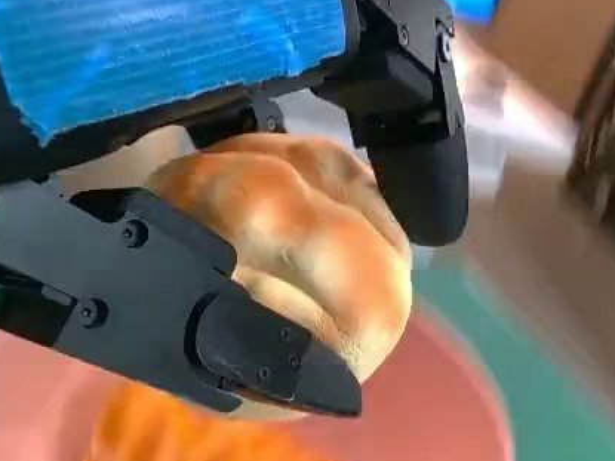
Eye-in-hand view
1. Give the depth of the bowl at (449, 458) relative to the camera. Tell me briefly.
0.225 meters or so.
2. Can you tell how far the spot at pixel (430, 435) is from the camera? Tell me briefly.
0.240 meters or so.
3. Depth estimate for the spot at pixel (89, 417), please. Tell me briefly.
I'd estimate 0.221 meters.
4. Please estimate how far the spot at pixel (190, 442) lies from the bowl at (449, 458). Tell me briefly.
roughly 0.100 meters
5. Who's farther from the camera here, the spot at pixel (526, 449) or the spot at pixel (122, 435)? Tell me briefly.
It's the spot at pixel (526, 449).
